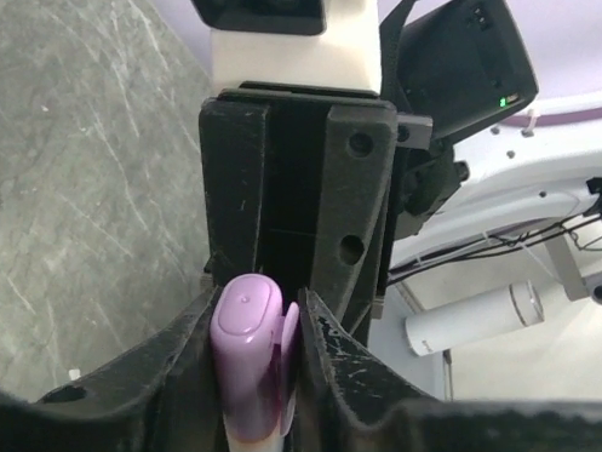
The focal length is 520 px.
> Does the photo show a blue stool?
No
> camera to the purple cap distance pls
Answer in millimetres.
110
